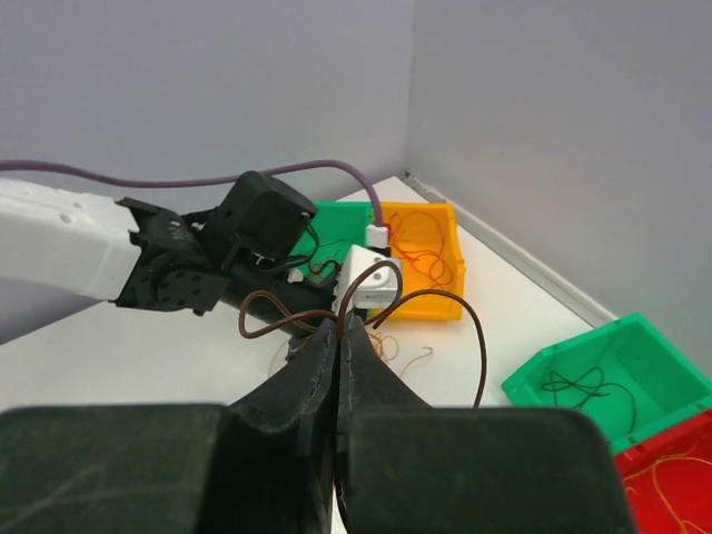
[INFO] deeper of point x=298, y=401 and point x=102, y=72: point x=102, y=72
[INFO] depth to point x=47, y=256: 27 cm
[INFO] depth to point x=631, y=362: 53 cm
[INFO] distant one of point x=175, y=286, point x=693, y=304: point x=693, y=304
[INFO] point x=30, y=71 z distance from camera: 46 cm
